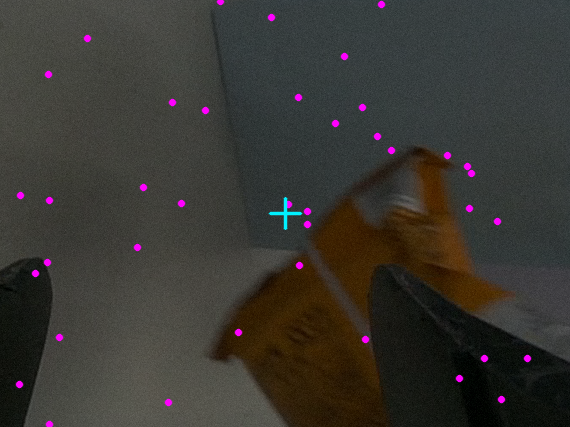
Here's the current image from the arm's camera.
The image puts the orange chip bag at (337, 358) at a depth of 296 millimetres.
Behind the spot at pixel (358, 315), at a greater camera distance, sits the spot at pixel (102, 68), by 138 millimetres.
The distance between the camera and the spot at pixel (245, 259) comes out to 591 millimetres.
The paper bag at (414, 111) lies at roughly 469 millimetres from the camera.
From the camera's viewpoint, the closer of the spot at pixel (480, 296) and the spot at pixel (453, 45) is the spot at pixel (480, 296).
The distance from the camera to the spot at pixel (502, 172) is 451 millimetres.
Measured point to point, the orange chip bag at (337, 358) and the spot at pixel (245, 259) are 302 millimetres apart.
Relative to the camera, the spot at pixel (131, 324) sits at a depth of 466 millimetres.
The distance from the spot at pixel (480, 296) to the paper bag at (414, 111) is 209 millimetres.
